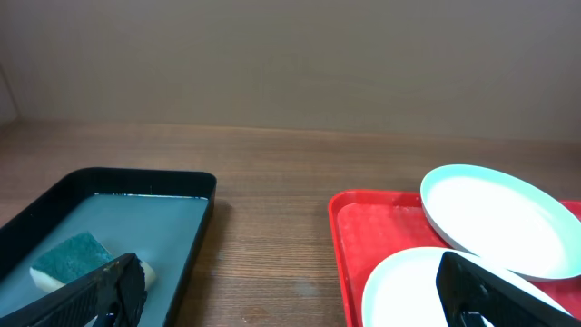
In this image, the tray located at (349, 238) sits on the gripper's right.
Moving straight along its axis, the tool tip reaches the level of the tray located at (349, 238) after 201 mm.
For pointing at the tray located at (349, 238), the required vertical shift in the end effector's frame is down.
